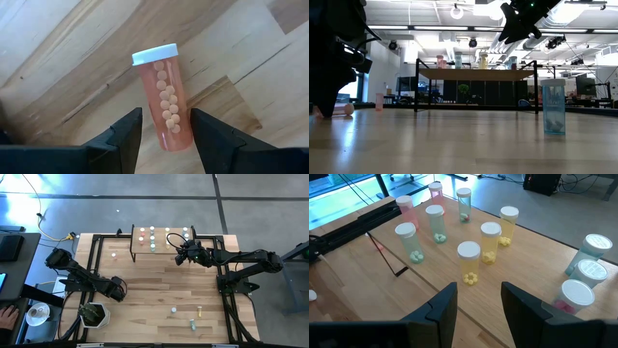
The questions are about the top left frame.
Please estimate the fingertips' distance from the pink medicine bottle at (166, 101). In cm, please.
2.1
